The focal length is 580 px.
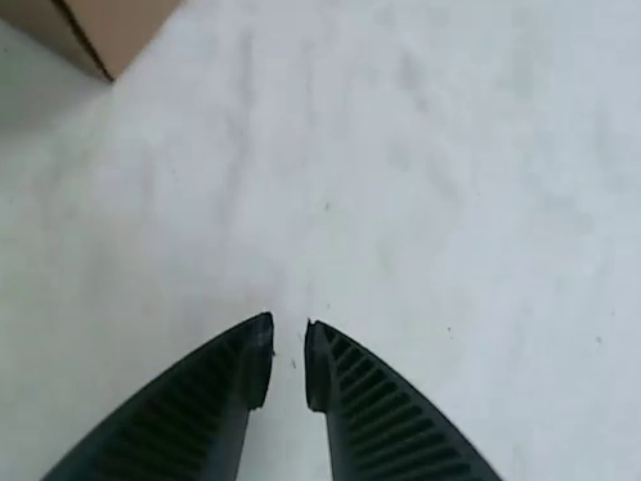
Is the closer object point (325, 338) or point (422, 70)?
point (325, 338)

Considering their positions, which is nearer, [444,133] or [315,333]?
[315,333]

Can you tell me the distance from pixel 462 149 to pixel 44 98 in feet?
0.449

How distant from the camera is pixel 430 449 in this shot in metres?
0.095

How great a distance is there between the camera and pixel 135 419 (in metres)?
0.097

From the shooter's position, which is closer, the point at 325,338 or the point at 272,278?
the point at 325,338

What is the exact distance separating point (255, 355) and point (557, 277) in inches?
4.44

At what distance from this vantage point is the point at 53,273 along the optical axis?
0.578 feet

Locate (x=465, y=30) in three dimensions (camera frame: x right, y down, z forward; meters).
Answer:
(0.049, -0.071, 0.201)

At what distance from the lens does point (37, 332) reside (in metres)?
0.171

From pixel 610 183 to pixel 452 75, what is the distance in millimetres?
63

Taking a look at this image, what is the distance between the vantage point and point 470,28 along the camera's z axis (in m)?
0.201

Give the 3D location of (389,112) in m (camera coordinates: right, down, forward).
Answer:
(0.022, -0.042, 0.191)

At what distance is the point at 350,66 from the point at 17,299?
0.128m

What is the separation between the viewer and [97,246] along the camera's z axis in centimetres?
17.9

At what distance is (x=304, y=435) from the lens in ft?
0.564

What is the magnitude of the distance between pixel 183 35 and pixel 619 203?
0.506 feet

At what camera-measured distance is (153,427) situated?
3.79 inches

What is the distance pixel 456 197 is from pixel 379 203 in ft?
0.083

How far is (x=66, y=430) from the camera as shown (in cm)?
16.7

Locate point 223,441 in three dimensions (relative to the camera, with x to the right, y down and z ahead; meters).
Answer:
(-0.017, 0.035, 0.101)
